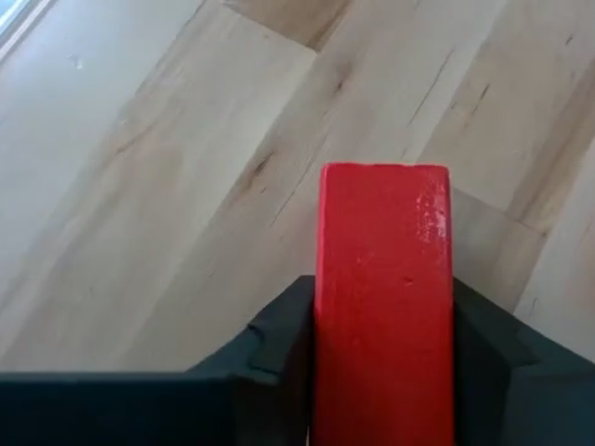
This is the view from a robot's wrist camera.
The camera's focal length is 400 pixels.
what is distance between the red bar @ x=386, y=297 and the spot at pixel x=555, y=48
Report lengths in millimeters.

104 millimeters

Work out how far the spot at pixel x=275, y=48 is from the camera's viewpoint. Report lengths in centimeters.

13.1 centimeters

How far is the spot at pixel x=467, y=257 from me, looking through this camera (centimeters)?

11.1 centimeters

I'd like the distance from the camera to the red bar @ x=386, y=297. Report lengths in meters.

0.082 meters

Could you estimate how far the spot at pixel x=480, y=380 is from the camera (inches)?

2.7 inches

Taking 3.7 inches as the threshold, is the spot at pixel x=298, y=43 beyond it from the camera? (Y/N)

Y

